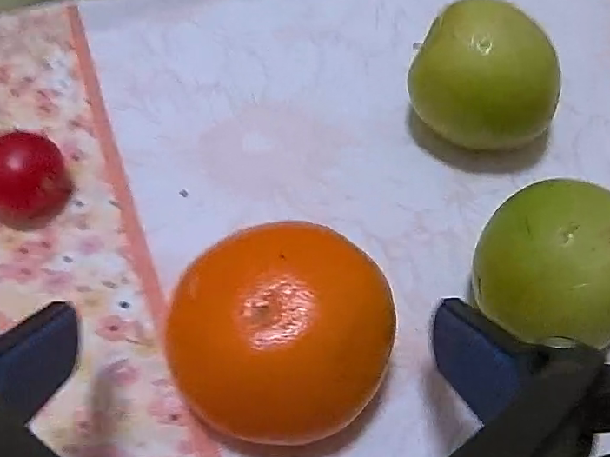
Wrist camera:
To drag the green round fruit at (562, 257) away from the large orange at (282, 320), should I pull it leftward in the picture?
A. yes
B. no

B. no

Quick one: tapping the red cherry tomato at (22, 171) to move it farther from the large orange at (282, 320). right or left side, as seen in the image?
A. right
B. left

A. right

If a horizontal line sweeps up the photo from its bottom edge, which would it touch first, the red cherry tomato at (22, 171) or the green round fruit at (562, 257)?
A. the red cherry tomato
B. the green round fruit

B. the green round fruit

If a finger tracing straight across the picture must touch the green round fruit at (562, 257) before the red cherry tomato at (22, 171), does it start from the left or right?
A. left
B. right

B. right

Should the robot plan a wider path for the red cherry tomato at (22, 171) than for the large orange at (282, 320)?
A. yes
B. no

B. no

